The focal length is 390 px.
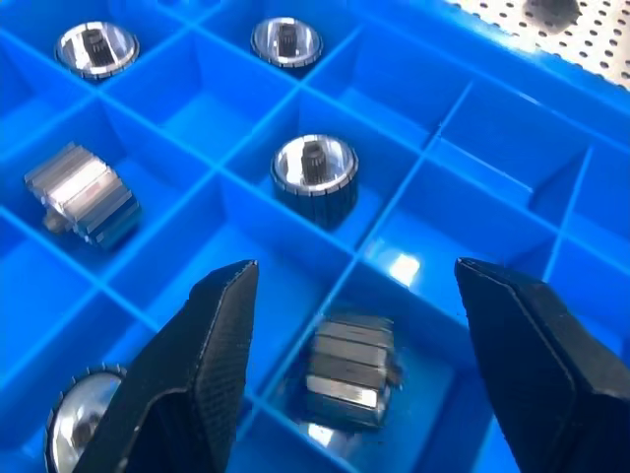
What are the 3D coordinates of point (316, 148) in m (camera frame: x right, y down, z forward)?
(0.000, -0.037, 0.153)

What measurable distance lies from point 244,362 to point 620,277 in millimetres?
131

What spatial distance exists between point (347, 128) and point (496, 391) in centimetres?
10.9

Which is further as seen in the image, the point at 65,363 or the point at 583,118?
the point at 583,118

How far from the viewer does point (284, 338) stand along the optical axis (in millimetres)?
140

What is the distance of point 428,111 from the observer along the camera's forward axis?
18.2cm

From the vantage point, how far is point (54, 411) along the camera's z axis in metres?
0.106

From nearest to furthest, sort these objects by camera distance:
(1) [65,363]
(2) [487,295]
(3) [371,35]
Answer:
(2) [487,295]
(1) [65,363]
(3) [371,35]

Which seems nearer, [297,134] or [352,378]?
[352,378]

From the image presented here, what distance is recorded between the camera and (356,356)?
0.387ft

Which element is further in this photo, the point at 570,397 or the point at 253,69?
the point at 253,69

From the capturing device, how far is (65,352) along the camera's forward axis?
0.369ft

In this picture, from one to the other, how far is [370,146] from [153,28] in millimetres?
113

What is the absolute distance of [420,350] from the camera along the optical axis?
139 mm

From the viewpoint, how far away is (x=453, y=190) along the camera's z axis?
147mm

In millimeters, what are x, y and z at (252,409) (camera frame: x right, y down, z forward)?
(-17, 45, 103)

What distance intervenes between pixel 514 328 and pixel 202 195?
0.102 meters

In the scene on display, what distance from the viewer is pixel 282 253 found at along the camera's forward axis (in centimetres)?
14.9

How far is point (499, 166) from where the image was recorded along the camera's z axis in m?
0.181

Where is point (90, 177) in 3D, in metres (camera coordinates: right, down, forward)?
(-0.078, -0.022, 0.131)

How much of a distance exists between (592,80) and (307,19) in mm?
125

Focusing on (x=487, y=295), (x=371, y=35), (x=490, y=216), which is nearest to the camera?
(x=487, y=295)
